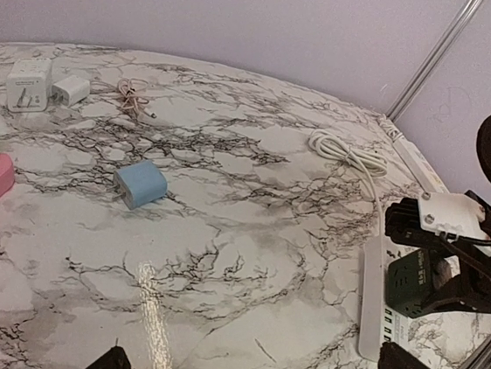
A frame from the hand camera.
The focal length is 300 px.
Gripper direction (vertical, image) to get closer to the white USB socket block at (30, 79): up.
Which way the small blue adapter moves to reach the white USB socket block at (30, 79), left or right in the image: left.
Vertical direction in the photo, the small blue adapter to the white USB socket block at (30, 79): up.
